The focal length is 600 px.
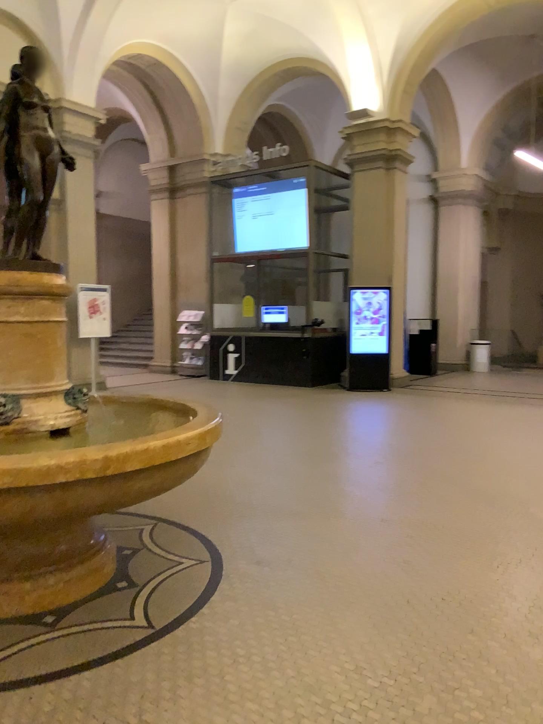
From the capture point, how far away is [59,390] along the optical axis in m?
2.90

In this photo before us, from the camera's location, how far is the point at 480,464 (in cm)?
496

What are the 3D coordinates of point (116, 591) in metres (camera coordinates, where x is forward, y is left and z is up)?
(2.79, 0.72, -1.10)

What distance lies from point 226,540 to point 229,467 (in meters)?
1.52

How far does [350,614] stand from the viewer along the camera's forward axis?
258cm

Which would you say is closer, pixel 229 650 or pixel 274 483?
pixel 229 650

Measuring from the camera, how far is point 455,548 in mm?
3273

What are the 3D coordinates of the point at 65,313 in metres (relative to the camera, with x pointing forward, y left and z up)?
(2.91, 1.00, 0.19)

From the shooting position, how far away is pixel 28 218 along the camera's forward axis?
2.89 metres

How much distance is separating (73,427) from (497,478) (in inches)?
128

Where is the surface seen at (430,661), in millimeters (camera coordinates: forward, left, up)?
(2229, -593, -1144)

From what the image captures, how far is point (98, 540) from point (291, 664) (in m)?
1.22

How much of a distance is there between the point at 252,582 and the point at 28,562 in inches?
40.3

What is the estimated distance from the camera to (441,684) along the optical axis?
2.10 metres

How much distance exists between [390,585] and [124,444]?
57.3 inches

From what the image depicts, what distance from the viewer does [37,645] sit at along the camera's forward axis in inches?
92.4

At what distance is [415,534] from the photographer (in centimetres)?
349

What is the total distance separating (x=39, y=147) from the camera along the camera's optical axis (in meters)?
2.84

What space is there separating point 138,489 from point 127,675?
2.20 ft
